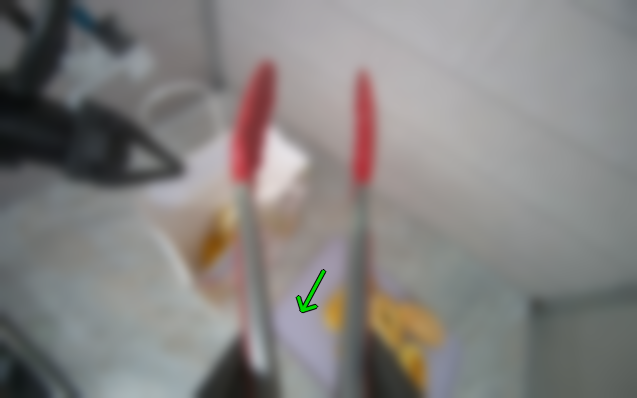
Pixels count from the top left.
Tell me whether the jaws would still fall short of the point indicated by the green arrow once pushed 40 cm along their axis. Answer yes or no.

No

